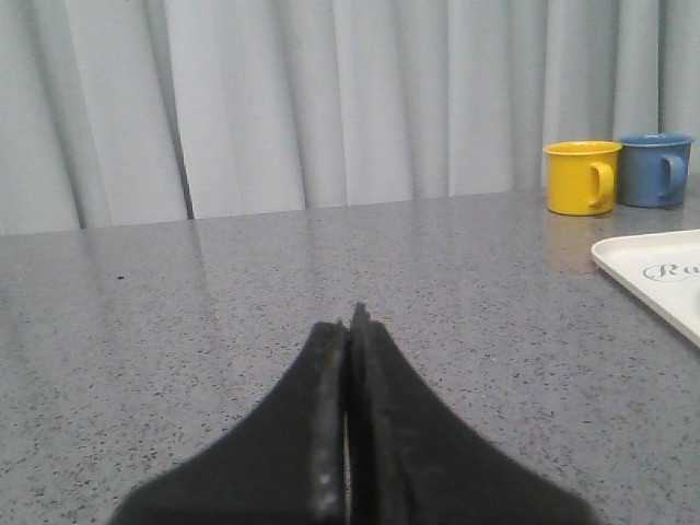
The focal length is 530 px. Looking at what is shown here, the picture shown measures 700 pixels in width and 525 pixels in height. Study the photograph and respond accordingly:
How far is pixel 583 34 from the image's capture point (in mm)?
647

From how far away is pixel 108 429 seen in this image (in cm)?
29.2

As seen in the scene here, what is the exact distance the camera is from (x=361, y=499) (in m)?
0.080

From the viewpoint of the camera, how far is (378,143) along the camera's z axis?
2.274 feet

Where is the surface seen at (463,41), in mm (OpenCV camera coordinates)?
(134, -236, 645)

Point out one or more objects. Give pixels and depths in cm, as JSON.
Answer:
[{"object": "yellow mug", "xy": [582, 176], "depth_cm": 55.3}, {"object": "blue mug", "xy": [655, 168], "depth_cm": 55.4}]

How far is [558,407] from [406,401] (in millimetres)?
223

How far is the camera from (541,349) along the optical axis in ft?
1.062

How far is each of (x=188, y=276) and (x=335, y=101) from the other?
303 mm

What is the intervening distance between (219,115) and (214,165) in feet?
0.215

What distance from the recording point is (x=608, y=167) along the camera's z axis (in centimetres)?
53.6

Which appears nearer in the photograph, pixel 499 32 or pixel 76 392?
pixel 76 392

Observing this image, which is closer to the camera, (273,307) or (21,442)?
(21,442)

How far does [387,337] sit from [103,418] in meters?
0.258

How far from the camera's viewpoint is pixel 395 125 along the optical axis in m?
0.686

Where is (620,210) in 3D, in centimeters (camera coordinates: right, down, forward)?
(28.8, -3.0, 57.8)

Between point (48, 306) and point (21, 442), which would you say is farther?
point (48, 306)

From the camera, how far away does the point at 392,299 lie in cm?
41.4
